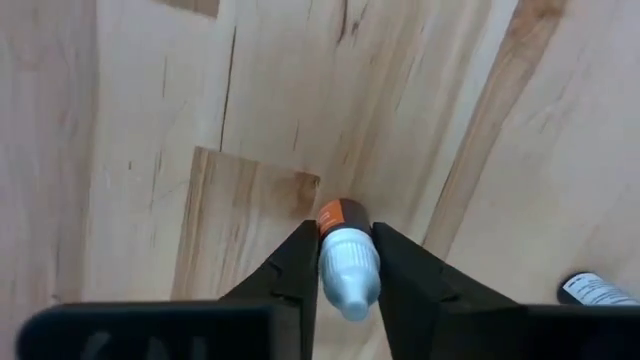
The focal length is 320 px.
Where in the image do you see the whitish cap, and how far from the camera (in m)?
(349, 275), 0.076 m

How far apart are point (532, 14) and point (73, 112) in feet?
0.470

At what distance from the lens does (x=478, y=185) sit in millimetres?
114

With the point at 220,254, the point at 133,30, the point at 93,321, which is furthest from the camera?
the point at 220,254

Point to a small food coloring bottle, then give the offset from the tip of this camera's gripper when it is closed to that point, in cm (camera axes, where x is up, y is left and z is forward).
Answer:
[344, 216], offset (0.9, 0.4, -1.3)

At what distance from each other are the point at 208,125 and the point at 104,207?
4.4 cm

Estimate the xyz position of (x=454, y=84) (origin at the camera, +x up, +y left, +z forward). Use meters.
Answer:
(0.032, -0.043, 0.104)

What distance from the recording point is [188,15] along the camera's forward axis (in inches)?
3.59

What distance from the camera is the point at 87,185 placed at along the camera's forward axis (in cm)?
10.1

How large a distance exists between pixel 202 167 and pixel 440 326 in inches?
3.17

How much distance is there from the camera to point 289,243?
8.7cm

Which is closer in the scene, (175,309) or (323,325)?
(175,309)

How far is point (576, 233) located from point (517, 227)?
0.083ft

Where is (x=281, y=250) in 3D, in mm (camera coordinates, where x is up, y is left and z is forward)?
(-17, 10, 82)

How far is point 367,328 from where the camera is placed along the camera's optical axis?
0.126 m

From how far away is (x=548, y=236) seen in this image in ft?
0.403

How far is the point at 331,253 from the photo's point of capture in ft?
0.268

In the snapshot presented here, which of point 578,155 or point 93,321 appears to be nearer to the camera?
point 93,321

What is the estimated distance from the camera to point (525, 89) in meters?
0.107
